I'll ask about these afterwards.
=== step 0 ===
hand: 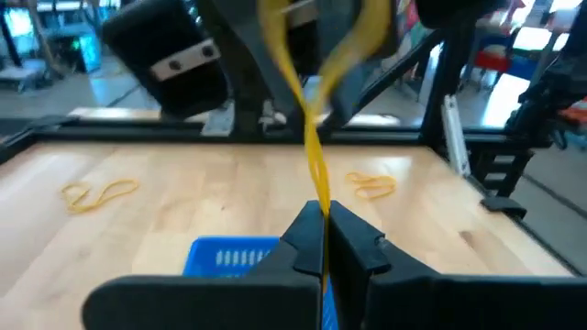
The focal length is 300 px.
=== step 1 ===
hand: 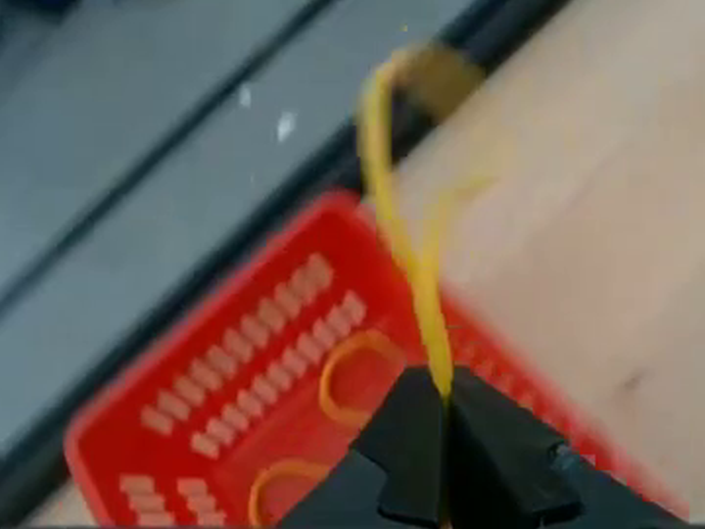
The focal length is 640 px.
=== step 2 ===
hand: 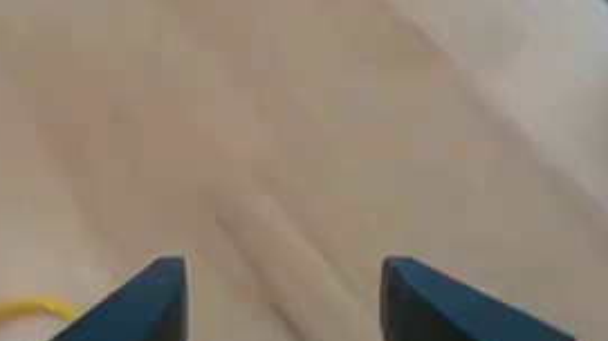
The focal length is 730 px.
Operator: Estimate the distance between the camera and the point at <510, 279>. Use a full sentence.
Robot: From where the picture was taken, the point at <510, 279> is about 14.5 cm away.
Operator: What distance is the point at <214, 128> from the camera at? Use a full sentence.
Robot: The camera sees the point at <214, 128> at a depth of 16.8 cm.
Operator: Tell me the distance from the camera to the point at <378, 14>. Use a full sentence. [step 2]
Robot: The camera sees the point at <378, 14> at a depth of 18.7 cm.
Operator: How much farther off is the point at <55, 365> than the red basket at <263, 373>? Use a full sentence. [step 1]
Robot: Relative to the camera, the point at <55, 365> is deeper than the red basket at <263, 373> by 117.9 cm.
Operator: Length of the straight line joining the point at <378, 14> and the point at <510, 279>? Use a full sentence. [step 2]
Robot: The estimated distance from the point at <510, 279> to the point at <378, 14> is 7.6 cm.
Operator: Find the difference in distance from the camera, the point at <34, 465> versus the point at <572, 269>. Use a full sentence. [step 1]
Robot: With the point at <572, 269> set to zero depth, the point at <34, 465> sits at 3.2 cm.
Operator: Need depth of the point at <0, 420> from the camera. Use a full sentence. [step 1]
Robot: The range from the camera to the point at <0, 420> is 138.0 cm.
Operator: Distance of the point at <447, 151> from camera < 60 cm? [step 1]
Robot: yep
